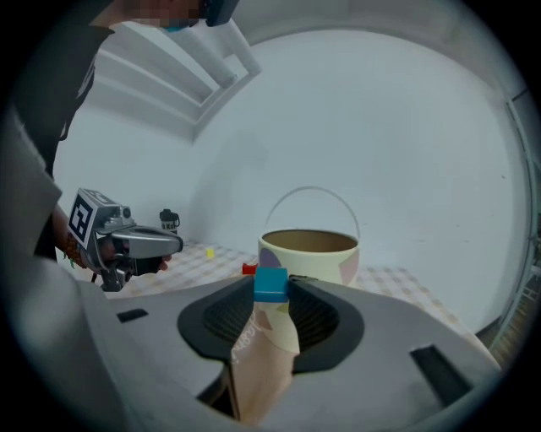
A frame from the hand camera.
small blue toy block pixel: (271, 282)
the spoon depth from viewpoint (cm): Not in the image.
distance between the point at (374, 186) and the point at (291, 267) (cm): 49.8
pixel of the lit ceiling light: Can't see any lit ceiling light.
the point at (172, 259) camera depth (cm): 45.6
